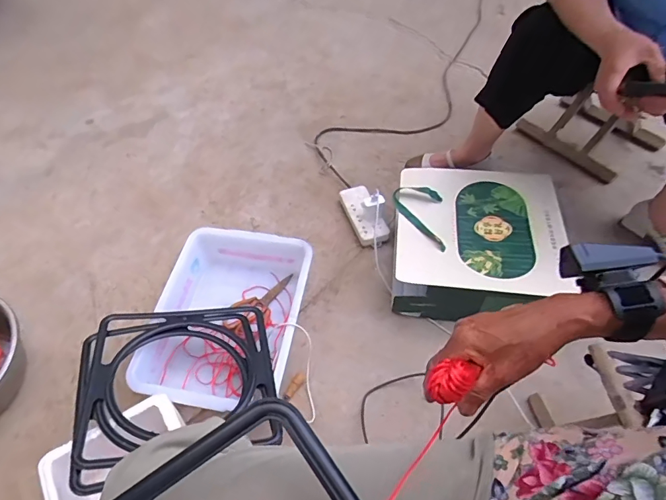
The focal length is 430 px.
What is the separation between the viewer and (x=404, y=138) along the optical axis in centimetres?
142.1

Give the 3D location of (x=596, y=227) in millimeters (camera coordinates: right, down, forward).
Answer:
(652, -53, 1155)

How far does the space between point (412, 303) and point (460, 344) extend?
526mm

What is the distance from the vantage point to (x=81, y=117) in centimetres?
146.0

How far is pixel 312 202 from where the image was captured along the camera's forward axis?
1.228m

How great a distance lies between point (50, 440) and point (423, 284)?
32.25 inches

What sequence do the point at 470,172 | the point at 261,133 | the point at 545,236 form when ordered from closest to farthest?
the point at 545,236, the point at 470,172, the point at 261,133

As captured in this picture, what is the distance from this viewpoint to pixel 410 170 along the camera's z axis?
44.08 inches

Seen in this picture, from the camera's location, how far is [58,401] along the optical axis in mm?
837

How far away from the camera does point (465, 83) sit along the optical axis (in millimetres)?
1617

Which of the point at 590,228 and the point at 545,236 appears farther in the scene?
the point at 590,228

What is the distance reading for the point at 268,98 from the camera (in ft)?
5.189

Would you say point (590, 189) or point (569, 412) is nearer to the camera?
point (569, 412)

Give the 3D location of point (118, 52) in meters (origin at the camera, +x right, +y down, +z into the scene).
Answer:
(-0.822, -0.749, 1.620)

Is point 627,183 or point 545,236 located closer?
point 545,236

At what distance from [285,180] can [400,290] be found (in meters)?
0.547

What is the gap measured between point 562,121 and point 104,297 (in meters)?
1.356

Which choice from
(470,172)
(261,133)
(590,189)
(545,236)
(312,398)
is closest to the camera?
(312,398)

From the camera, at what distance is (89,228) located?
1143mm

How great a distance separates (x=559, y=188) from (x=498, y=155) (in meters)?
0.199

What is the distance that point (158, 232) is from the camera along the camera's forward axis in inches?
45.76

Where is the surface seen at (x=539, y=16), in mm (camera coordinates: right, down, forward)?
(372, -423, 858)

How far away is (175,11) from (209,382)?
172.7 centimetres
